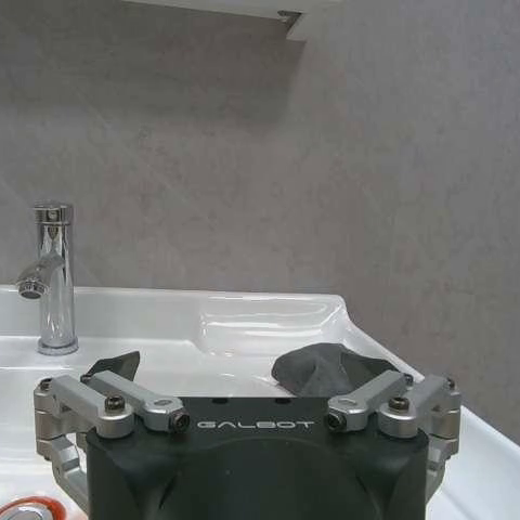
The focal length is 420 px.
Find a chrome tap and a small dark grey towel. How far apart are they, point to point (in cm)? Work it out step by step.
Chrome tap: at (46, 281), depth ≈ 43.6 cm
Small dark grey towel: at (323, 368), depth ≈ 48.7 cm
Offset in the image plane ≈ 31.7 cm
Depth offset = 48.7 − 43.6 = 5.1 cm
Distance = √(offset in the image plane² + depth offset²) = √(31.7² + 5.1²) = 32.1 cm
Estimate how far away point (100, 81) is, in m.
0.559
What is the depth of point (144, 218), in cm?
59.8
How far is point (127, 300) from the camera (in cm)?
59.7
